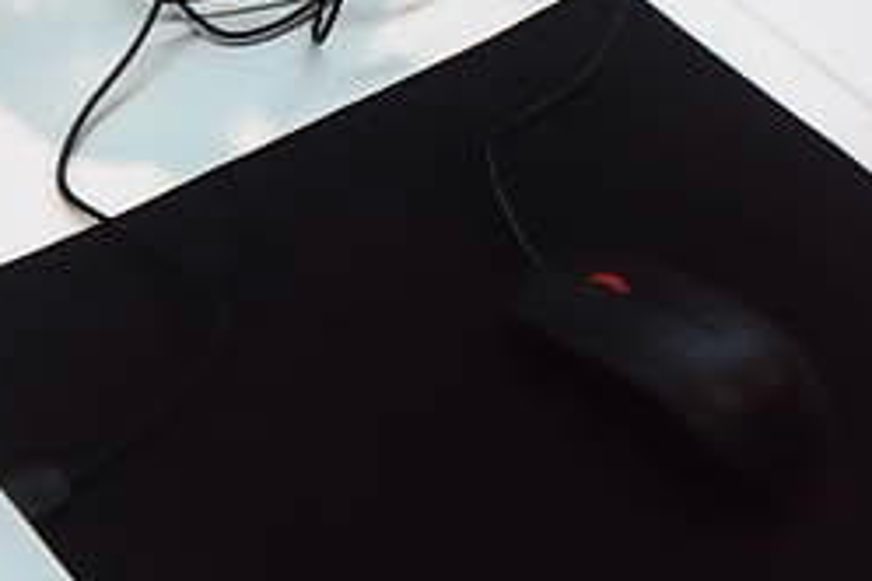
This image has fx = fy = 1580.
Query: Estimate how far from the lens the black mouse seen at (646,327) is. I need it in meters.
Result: 0.513 m
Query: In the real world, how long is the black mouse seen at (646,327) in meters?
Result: 0.098 m
